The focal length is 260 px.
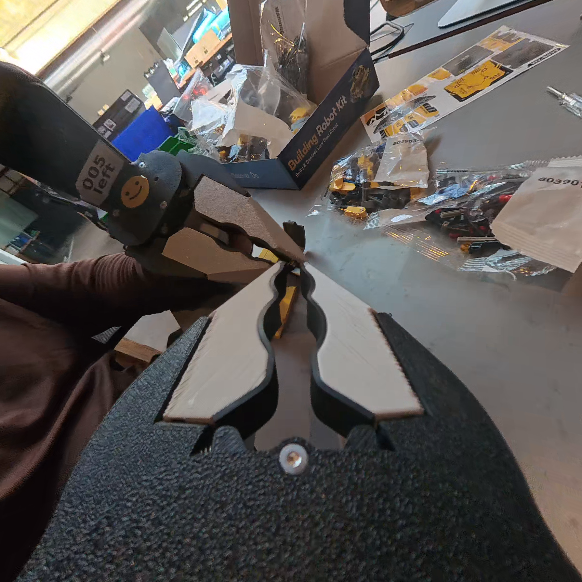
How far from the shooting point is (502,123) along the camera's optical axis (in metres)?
0.24

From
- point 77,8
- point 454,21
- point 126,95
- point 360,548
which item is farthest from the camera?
point 77,8

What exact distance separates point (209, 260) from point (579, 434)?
0.21 metres

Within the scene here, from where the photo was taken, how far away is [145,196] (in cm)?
19.2

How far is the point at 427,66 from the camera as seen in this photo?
0.38 metres

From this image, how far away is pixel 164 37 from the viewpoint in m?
3.88

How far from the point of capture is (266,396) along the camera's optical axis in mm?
70

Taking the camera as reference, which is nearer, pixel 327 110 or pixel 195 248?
pixel 195 248

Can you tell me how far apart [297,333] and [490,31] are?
465mm

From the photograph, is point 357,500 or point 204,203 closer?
point 357,500

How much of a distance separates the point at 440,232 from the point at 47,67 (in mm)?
6972

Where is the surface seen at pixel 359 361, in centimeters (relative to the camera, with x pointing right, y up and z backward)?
(2.1, -2.1, -7.7)

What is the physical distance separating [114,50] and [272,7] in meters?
6.25

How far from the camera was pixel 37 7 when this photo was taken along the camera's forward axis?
13.600 ft

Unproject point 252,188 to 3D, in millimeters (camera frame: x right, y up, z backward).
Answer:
(-71, 190, -487)

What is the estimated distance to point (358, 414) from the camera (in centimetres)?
6.5

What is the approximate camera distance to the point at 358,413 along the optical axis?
2.54 inches

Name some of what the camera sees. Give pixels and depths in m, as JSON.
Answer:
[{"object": "open dark-blue cardboard box", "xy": [325, 138], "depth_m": 0.383}]
